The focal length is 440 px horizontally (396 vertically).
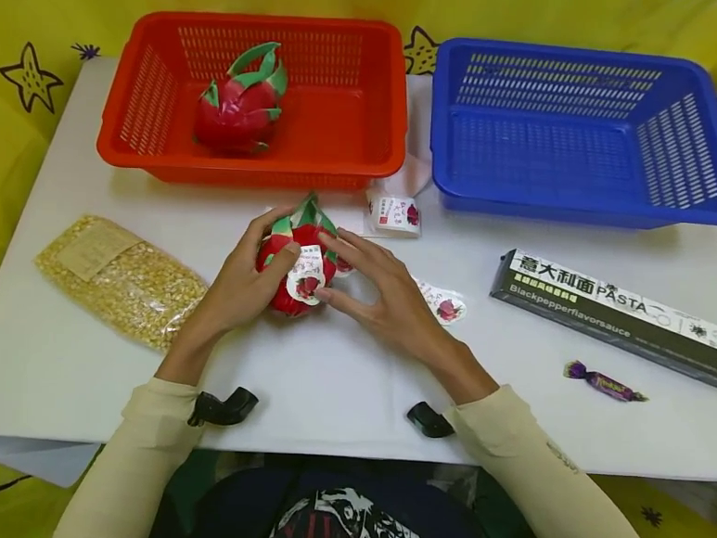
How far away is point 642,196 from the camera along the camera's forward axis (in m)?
0.604

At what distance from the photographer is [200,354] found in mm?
411

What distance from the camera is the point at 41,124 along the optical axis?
582 mm

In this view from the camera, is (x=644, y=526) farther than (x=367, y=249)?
Yes

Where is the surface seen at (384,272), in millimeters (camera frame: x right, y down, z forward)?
(26, 4, 446)

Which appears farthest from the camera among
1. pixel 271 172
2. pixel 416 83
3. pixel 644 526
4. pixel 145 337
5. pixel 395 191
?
pixel 644 526

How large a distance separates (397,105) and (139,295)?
1.281 ft

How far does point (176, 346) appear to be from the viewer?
40.2 cm

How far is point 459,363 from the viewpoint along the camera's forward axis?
43.2 cm

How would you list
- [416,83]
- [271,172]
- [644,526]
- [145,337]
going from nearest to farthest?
[145,337] < [271,172] < [416,83] < [644,526]

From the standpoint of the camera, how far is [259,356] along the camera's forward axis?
19.68 inches

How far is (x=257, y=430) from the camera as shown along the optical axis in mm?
474

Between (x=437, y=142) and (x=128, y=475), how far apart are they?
475 millimetres

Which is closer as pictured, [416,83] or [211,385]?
[211,385]

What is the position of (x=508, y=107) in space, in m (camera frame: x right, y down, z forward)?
(0.222, -0.266, 0.655)

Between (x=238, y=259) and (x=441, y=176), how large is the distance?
246 millimetres

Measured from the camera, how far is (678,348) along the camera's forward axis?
0.509 m

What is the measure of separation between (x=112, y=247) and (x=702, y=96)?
747 mm

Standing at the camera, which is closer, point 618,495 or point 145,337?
point 145,337

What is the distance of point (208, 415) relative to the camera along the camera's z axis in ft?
1.373

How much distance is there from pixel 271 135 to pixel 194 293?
26.0cm

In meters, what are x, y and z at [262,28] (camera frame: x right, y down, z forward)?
(-0.129, -0.359, 0.567)

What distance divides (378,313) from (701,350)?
14.31 inches
